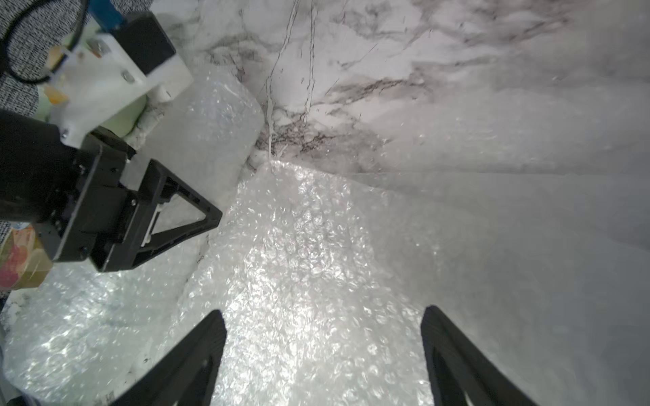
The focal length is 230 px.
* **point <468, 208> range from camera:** 0.175 meters.
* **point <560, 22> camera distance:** 0.184 meters.
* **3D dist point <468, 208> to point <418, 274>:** 0.061 meters.
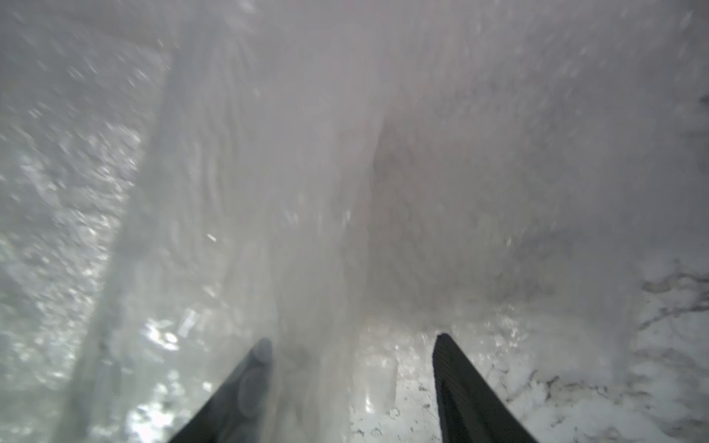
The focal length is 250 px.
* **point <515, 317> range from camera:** 0.152 meters.
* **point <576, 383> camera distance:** 0.147 meters.
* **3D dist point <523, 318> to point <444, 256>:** 0.058 meters.
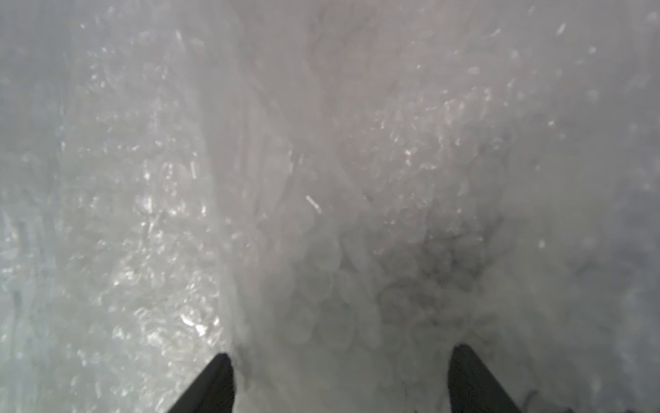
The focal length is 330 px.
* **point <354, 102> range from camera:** 0.113 meters.
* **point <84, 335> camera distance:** 0.130 meters.
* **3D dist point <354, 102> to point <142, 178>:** 0.085 meters.
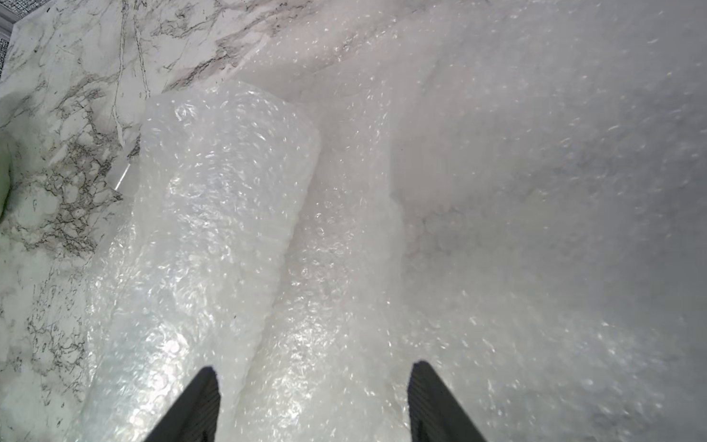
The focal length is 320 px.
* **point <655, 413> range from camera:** 0.177 meters.
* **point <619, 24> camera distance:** 0.212 meters.
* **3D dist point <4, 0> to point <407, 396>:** 0.873 meters.
